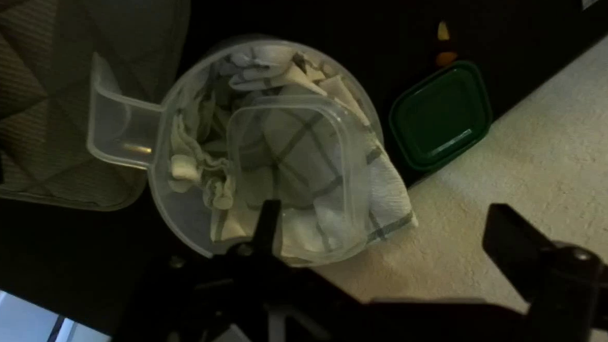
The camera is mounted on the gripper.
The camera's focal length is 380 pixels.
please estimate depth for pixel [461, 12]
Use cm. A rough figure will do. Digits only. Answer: 30
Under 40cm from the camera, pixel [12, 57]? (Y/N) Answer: Y
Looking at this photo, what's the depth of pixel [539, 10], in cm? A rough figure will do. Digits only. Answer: 31
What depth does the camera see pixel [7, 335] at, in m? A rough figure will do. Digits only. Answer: 0.78
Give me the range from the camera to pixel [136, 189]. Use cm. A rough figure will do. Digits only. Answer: 31
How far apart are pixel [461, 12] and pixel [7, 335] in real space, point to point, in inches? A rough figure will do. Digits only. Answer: 39
